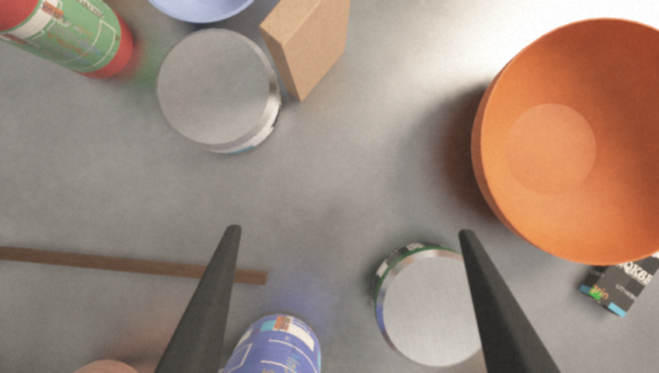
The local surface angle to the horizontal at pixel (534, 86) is 29°.
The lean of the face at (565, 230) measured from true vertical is 51°.
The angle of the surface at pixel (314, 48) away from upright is 0°.
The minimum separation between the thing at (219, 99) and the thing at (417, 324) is 134mm.
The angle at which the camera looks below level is 89°.
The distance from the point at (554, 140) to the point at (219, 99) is 256mm.
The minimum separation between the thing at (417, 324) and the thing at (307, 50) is 139mm.
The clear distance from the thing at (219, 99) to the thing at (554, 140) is 137mm.
